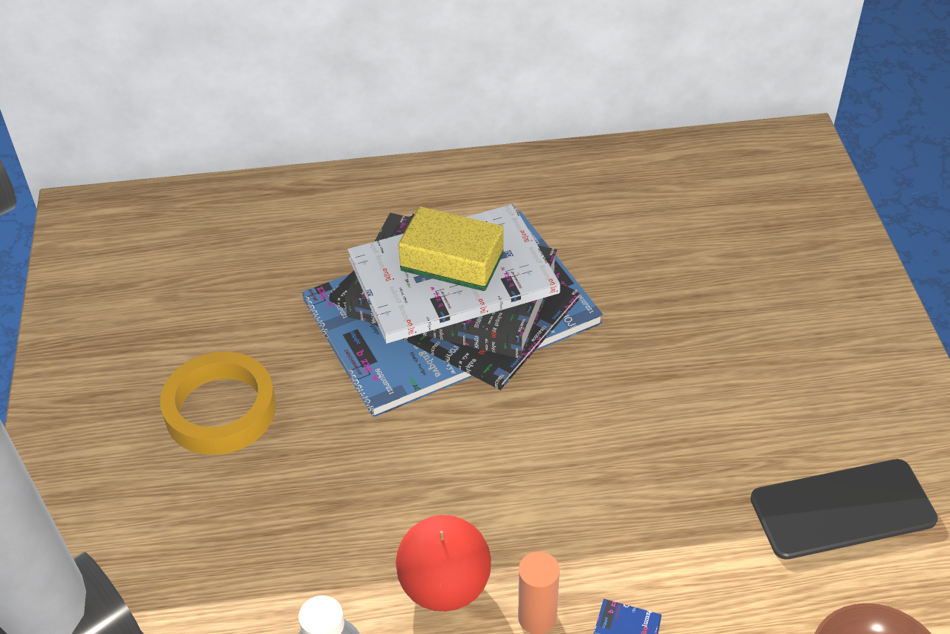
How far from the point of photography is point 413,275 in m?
1.219

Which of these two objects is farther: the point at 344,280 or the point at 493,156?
the point at 493,156

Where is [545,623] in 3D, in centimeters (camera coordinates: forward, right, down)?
(102.6, 5.7, 24.5)

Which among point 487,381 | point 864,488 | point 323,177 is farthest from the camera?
point 323,177

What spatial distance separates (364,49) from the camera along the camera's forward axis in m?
1.330

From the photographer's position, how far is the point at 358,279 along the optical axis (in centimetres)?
123.5

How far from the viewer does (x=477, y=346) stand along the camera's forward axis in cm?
121.2

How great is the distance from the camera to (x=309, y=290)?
1281 millimetres

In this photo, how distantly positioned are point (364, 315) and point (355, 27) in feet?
0.994

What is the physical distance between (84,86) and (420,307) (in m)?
0.437

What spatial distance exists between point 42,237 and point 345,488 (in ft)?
1.545

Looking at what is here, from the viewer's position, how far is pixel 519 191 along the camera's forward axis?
1.395 meters

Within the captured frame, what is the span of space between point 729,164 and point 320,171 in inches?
17.80

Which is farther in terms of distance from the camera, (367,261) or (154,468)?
(367,261)

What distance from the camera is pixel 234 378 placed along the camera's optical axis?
1.222m

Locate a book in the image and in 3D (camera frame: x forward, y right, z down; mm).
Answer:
(444, 301), at (1196, -28, -14)

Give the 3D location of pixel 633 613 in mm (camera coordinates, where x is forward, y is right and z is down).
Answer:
(1008, 124, 233)

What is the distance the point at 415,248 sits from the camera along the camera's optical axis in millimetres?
1194
